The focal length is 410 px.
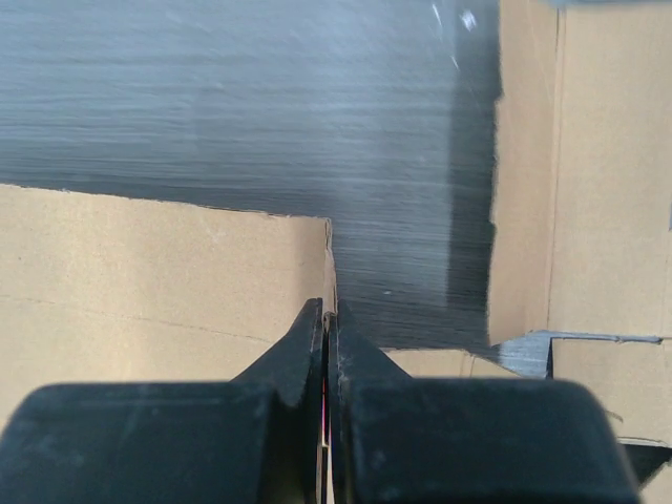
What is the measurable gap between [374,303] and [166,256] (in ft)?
0.404

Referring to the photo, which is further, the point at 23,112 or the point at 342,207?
the point at 23,112

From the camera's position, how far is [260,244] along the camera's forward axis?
0.172 meters

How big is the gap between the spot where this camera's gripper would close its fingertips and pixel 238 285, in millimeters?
49

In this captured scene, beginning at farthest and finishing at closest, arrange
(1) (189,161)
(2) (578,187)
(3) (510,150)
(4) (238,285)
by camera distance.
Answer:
1. (1) (189,161)
2. (2) (578,187)
3. (3) (510,150)
4. (4) (238,285)

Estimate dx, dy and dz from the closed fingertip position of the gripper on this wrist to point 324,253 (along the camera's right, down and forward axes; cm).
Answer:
(0.0, -1.9, 1.3)

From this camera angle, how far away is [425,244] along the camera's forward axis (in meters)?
0.244

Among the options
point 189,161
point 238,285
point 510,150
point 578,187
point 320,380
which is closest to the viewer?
point 320,380

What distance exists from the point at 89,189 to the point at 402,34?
0.221 m

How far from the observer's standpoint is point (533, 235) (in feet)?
0.726

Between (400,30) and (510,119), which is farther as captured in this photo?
(400,30)

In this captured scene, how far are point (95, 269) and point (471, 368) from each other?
21.2 cm

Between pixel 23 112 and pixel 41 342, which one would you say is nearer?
pixel 41 342

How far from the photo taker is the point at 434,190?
9.50 inches

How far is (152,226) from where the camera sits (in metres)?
0.188

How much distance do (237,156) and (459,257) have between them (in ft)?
0.485

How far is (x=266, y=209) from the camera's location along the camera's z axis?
0.256 metres

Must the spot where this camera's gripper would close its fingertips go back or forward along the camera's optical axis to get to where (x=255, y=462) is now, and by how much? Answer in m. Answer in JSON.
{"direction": "back", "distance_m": 0.115}

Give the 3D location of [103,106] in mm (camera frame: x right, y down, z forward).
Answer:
(-148, -98, 266)

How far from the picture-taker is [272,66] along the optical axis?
249 mm

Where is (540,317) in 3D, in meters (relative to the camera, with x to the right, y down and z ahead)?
(0.118, 0.034, 0.231)

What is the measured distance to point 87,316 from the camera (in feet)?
0.674

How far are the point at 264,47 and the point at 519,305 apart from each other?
0.686 ft

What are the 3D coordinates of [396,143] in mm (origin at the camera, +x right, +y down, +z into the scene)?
(39, -67, 242)

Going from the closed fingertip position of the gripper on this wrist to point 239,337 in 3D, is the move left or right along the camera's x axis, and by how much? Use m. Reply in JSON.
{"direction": "left", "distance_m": 0.039}

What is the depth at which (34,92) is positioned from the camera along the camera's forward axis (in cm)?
27.2
